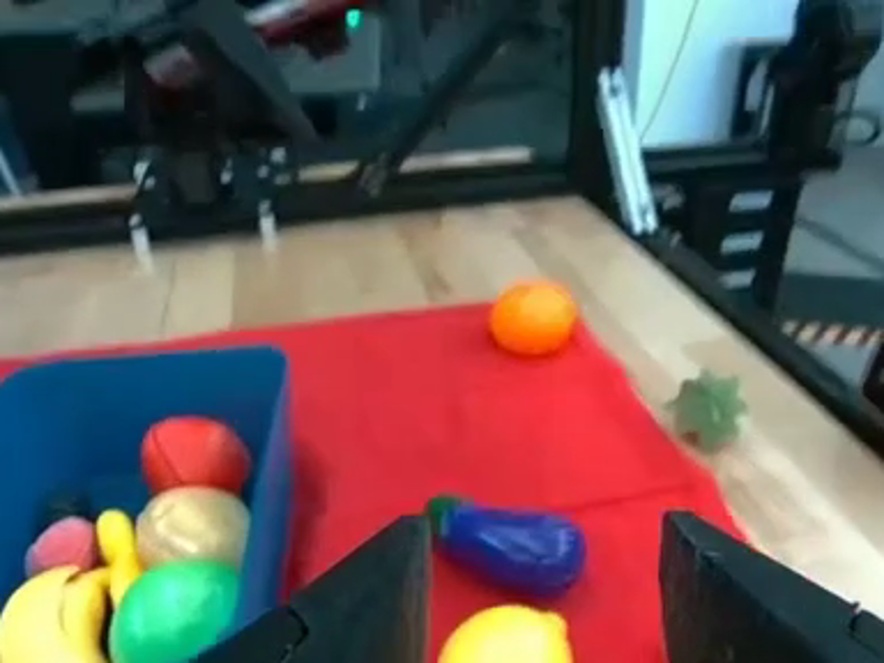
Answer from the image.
width across the orange fruit (mm) = 53
sensor-to-orange fruit distance (mm) = 458
